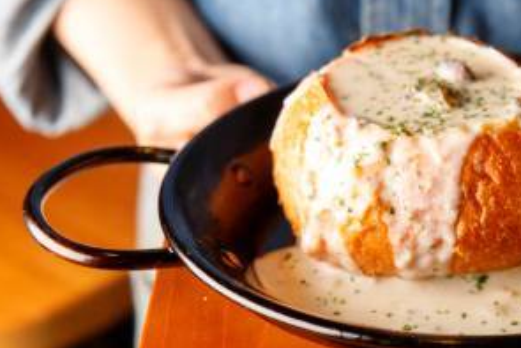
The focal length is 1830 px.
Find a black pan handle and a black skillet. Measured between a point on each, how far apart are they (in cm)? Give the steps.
Black pan handle: at (87, 249), depth ≈ 64.7 cm
Black skillet: at (249, 212), depth ≈ 71.5 cm
Offset across the image ≈ 5.2 cm
Depth offset = 71.5 - 64.7 = 6.8 cm
Straight-line distance = √(offset across the image² + depth offset²) = √(5.2² + 6.8²) = 8.6 cm
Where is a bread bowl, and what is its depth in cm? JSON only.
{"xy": [430, 159], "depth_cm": 66.9}
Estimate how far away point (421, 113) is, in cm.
68.7
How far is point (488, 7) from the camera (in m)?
0.81
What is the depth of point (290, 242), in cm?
70.8
